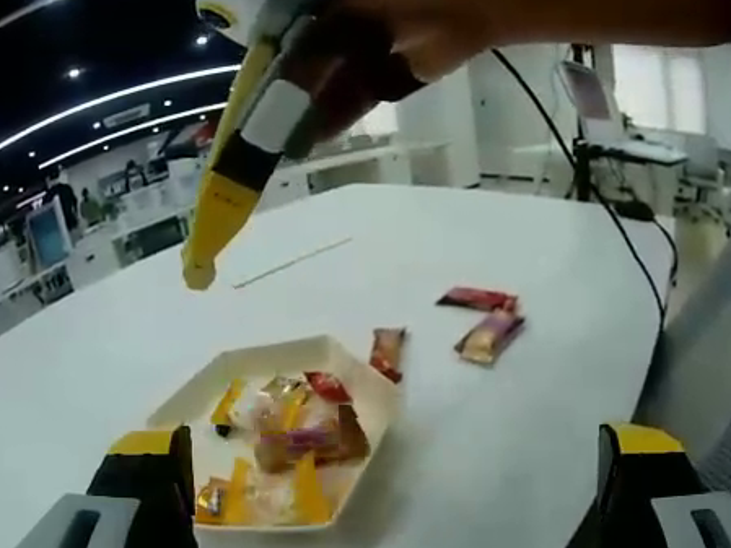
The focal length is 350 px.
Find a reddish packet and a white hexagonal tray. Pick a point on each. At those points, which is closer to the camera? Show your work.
Reddish packet: pixel (459, 296), depth ~ 40.5 cm
White hexagonal tray: pixel (319, 353), depth ~ 32.0 cm
Depths: 32.0 < 40.5
Closer to the camera: white hexagonal tray
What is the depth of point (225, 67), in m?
4.091
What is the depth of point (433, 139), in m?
4.104
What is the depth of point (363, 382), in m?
0.275
